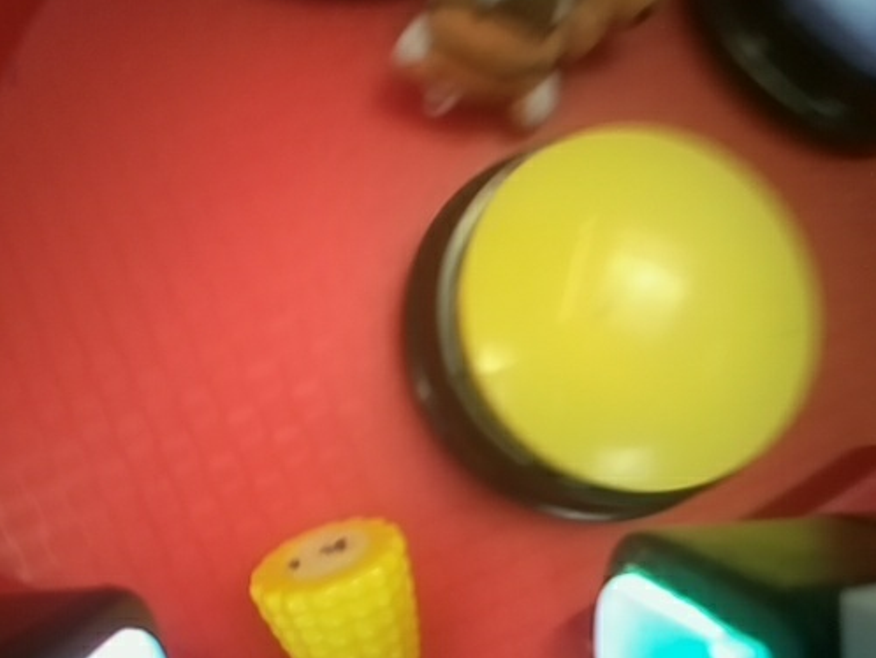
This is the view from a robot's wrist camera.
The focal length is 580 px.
If the corn were set centered on the yellow button at (632, 308), would some of the yellow button at (632, 308) still show around it when seen from above? Answer: yes
If the corn were mistakenly moved to exactly where the yellow button at (632, 308) is, would it shift to the right or left? Answer: right
If someone assumed the corn was exactly as large as the yellow button at (632, 308), would they underestimate or overestimate the size of the corn? Answer: overestimate
In the camera's image, would moving the yellow button at (632, 308) straight to the right head it toward the corn? Answer: no
Rotating the picture 90 degrees counterclockwise, which would sit farther left, the corn or the yellow button at (632, 308)? Answer: the yellow button
Scrolling through this picture from its lower end, which of the corn or the yellow button at (632, 308) do you come across first? Answer: the corn
